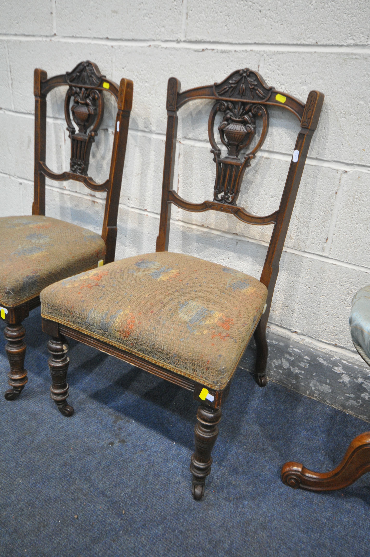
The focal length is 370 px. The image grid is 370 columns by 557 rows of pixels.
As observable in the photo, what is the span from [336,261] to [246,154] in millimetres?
457

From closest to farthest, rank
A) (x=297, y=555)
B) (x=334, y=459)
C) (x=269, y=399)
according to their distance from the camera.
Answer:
(x=297, y=555) → (x=334, y=459) → (x=269, y=399)

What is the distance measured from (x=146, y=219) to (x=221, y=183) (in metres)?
0.42

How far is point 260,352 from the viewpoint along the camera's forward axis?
1.34 m

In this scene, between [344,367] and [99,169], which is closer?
[344,367]

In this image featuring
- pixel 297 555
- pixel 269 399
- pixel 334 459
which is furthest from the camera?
pixel 269 399

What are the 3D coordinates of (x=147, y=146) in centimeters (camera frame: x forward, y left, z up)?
(139, 14, 50)

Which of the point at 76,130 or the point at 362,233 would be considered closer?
the point at 362,233

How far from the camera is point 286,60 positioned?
3.55ft

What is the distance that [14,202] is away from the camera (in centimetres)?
186

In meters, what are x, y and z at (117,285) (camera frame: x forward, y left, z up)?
(0.99, 0.18, -0.02)

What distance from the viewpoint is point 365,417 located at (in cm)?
129

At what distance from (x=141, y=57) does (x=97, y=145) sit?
0.38 m

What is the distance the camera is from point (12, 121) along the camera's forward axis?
67.4 inches

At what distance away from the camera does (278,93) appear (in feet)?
3.41

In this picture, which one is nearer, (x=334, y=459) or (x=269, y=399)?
(x=334, y=459)

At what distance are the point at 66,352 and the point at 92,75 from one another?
0.98 metres

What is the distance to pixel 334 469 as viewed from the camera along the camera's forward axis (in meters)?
0.98

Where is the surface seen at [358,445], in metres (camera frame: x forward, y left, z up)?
(0.90, -0.43, -0.41)

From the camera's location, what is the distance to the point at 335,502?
39.6 inches

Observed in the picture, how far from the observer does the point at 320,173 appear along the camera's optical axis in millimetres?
1136

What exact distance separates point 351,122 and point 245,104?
0.31m

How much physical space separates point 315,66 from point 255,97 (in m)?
0.19
